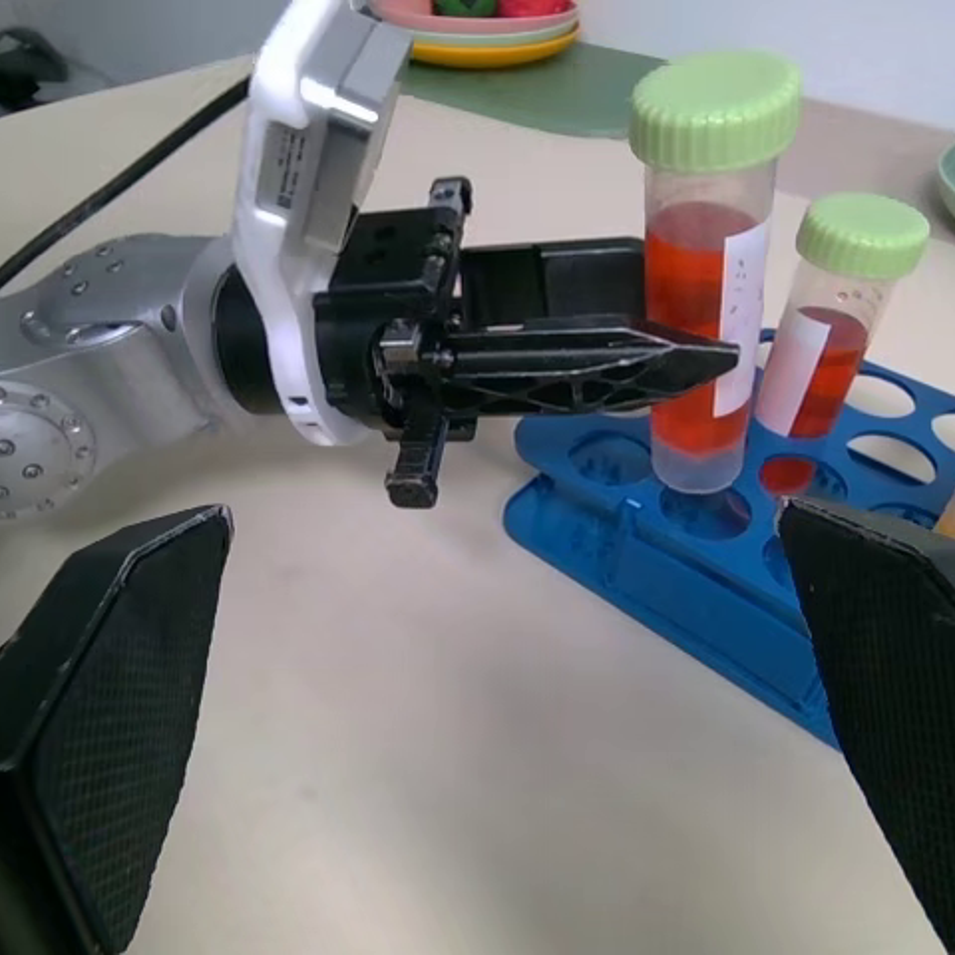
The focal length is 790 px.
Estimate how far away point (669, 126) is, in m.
0.153
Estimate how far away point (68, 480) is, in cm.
22.6
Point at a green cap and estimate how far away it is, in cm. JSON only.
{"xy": [709, 110], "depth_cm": 15.0}
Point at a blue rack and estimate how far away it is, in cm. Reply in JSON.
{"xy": [695, 568], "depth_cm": 23.6}
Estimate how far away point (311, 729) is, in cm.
23.8
